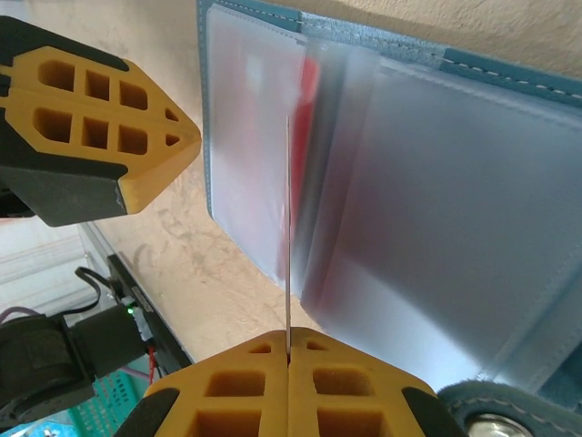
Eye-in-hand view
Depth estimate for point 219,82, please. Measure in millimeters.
137 mm
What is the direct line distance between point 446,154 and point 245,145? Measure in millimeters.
78 mm
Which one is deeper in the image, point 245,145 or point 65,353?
point 65,353
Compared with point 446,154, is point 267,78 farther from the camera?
yes
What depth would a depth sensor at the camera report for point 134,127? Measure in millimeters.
125 mm
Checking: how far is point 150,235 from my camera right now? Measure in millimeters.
300 mm
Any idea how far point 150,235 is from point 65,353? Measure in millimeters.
142 mm
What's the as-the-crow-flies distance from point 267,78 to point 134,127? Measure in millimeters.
50 mm
